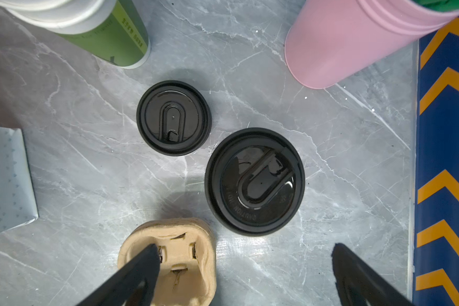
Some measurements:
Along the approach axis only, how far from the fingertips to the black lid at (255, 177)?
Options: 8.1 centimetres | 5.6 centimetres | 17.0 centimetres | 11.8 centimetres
5.6 centimetres
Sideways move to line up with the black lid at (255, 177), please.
Right by 0.7 centimetres
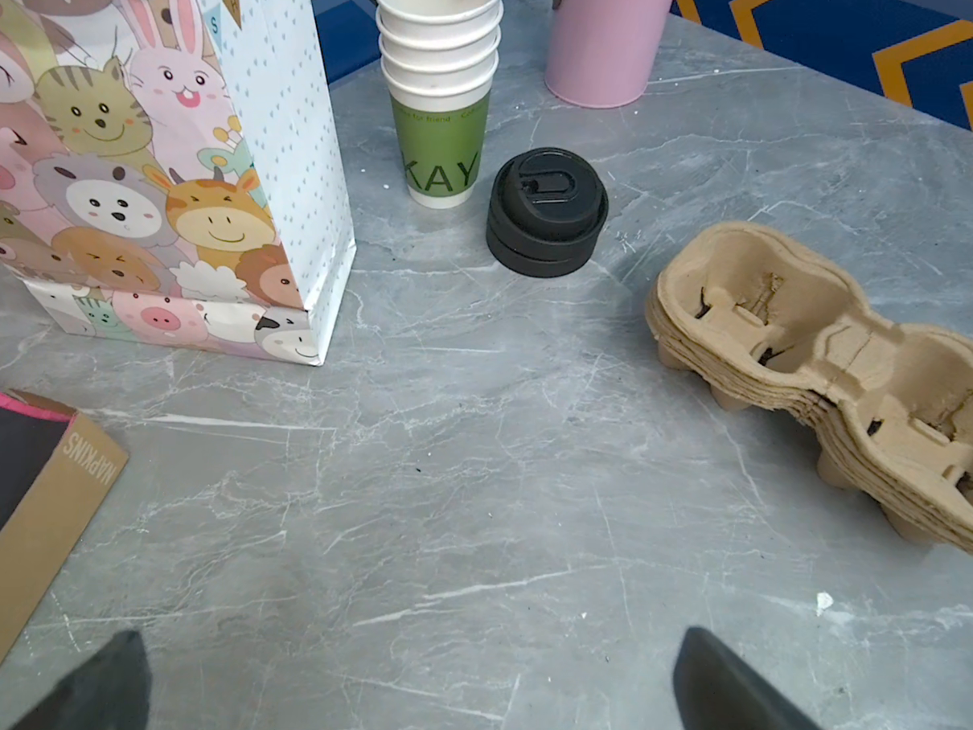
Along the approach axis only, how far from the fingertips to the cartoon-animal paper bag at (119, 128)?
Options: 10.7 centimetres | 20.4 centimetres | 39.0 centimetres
20.4 centimetres
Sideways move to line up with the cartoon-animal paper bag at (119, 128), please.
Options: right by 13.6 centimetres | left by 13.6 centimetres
left by 13.6 centimetres
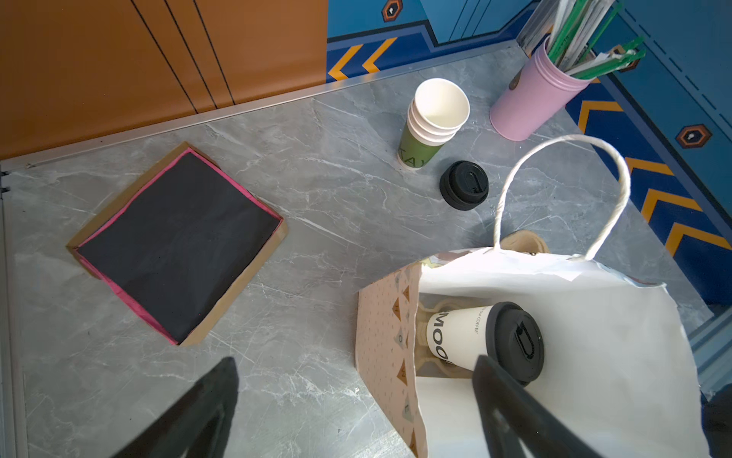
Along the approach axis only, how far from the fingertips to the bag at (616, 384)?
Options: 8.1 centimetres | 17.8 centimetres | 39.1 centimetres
8.1 centimetres
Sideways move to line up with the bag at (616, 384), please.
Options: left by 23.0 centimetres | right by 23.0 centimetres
right by 23.0 centimetres
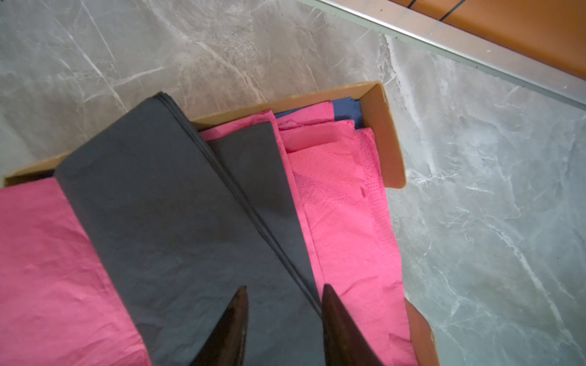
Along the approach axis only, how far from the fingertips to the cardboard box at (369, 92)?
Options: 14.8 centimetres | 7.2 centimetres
7.2 centimetres
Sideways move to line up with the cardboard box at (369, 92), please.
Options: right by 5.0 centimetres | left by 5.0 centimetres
right by 5.0 centimetres
